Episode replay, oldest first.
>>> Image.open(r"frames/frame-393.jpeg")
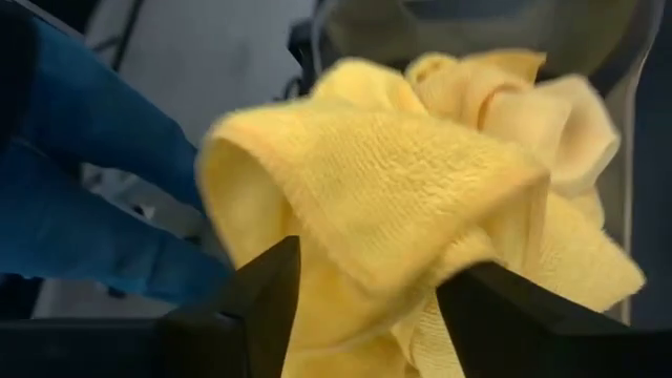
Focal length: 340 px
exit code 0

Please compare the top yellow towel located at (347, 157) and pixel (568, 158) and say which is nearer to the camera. the top yellow towel located at (347, 157)
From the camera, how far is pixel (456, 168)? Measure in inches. 3.6 inches
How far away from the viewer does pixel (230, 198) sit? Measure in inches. 5.2 inches
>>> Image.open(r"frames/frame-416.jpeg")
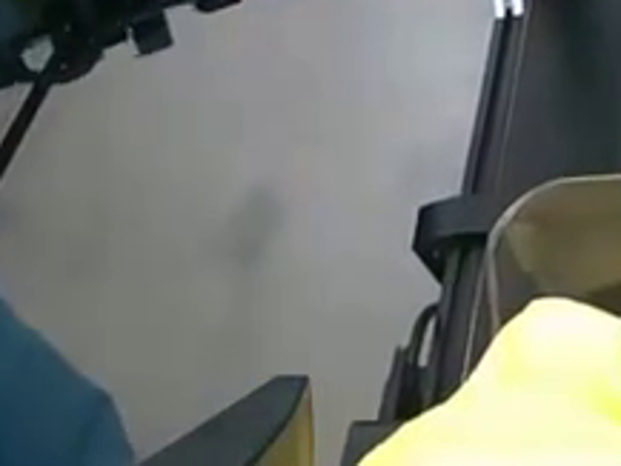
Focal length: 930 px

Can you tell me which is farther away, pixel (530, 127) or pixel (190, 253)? pixel (190, 253)
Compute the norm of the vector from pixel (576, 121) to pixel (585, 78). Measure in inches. 1.3 inches
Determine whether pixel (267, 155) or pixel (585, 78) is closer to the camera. pixel (585, 78)
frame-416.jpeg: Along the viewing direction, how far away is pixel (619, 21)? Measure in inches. 20.7 inches
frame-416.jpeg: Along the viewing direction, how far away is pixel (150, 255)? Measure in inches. 75.0 inches
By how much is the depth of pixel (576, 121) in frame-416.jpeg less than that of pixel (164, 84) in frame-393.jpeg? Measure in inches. 46.0 inches
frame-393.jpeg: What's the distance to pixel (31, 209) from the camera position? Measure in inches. 22.4 inches
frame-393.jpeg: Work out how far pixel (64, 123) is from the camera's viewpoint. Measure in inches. 23.7 inches
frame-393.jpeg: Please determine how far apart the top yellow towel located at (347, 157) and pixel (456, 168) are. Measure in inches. 1.2 inches
